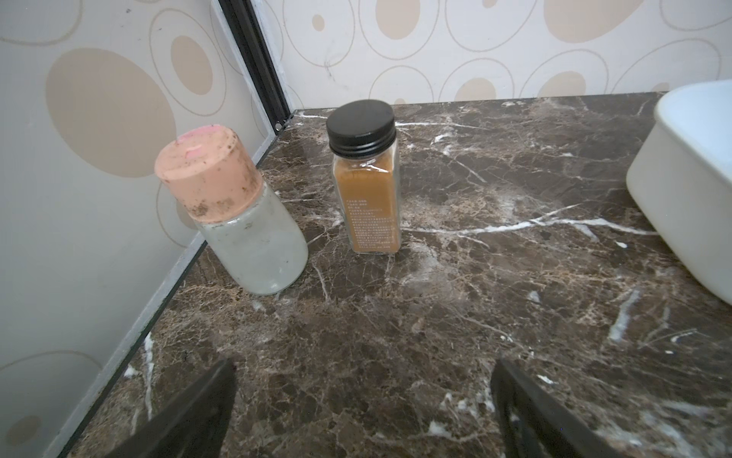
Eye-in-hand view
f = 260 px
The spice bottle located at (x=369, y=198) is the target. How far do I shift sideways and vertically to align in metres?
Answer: right 0.004, up 0.027
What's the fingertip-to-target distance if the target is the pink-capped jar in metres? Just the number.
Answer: 0.114
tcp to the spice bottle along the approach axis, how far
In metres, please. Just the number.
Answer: 0.099
